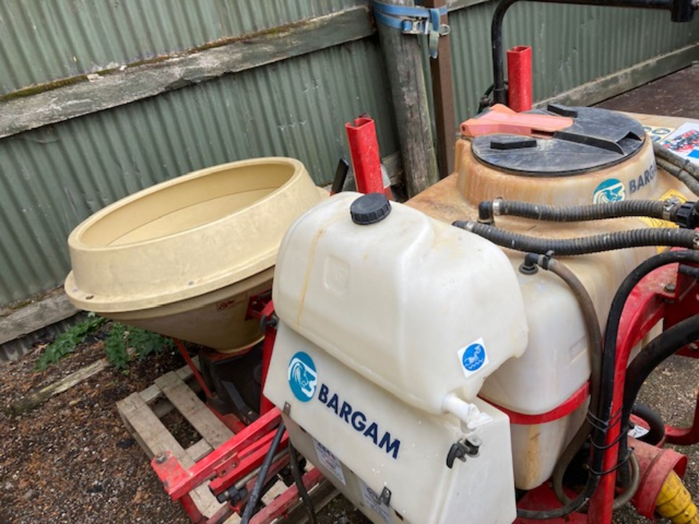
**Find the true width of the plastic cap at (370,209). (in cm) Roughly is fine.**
Probably around 8 centimeters.

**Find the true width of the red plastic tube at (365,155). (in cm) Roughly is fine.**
Probably around 7 centimeters.

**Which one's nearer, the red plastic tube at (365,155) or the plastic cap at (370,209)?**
Should be the plastic cap.

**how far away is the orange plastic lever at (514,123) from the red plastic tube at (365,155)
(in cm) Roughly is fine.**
roughly 38 centimeters

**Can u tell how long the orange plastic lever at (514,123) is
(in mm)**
Somewhere around 278 millimeters.

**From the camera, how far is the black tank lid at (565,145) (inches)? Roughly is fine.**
Looks like 75 inches.

